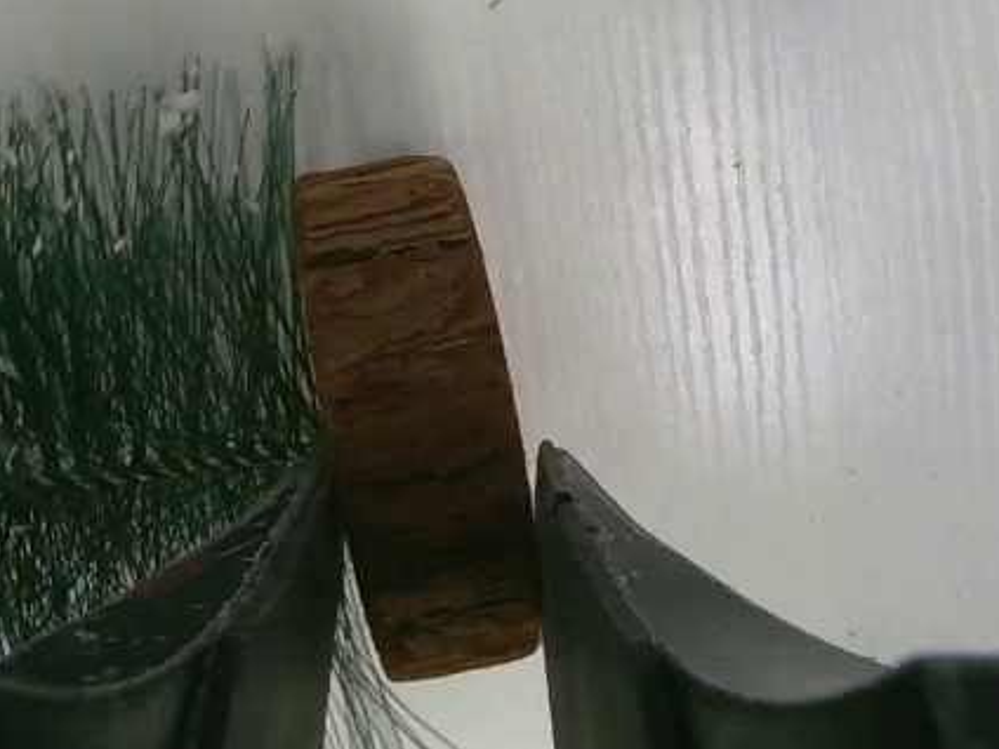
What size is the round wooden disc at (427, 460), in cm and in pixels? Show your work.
Actual size ≈ 7.7 cm
Endpoints: (370, 163), (468, 669)
Size in the image = √((468 − 370)² + (669 − 163)²) = 515 px
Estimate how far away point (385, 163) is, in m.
0.14
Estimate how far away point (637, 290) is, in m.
0.20
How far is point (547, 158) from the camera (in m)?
0.19
